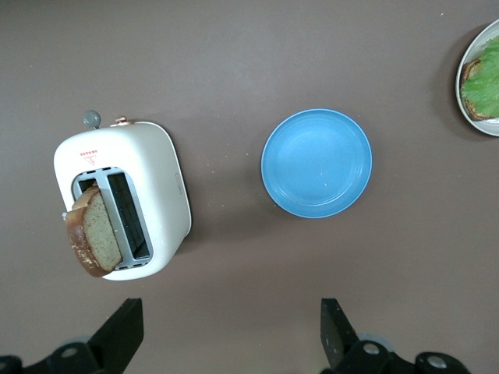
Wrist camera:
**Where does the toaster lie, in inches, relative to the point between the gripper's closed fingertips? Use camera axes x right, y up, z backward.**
(-6.0, 4.2, -9.3)

